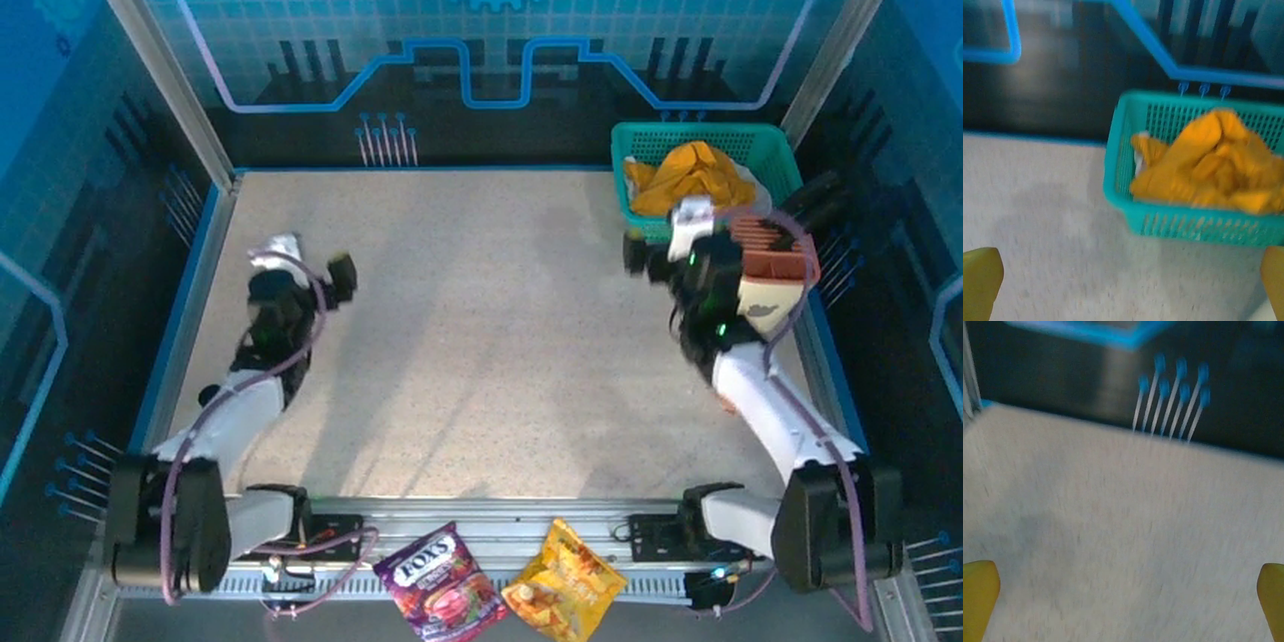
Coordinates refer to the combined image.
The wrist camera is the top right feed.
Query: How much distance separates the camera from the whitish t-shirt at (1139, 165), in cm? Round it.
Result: Close to 42 cm.
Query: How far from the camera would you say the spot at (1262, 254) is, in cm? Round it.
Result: The depth is 36 cm.
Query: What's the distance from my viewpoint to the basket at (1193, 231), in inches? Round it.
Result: Maybe 13 in.
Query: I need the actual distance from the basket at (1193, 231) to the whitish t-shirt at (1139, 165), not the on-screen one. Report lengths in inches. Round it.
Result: Looks like 6 in.
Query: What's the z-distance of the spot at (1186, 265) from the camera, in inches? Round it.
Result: I'd estimate 13 in.
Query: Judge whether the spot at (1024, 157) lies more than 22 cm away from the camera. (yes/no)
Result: yes
